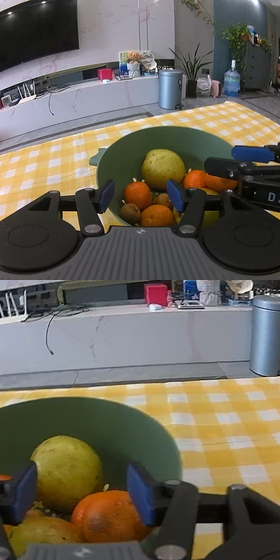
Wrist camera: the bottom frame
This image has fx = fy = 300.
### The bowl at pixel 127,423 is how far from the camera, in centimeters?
Depth: 25.6 centimeters.

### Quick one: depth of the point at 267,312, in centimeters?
It's roughly 135.0 centimeters from the lens.

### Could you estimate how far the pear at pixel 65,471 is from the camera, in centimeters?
Approximately 23.0 centimeters.

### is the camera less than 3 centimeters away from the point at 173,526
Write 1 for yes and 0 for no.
0

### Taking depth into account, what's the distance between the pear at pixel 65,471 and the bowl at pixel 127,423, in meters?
0.067 meters or so.

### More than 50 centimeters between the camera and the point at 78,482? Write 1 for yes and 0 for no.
0

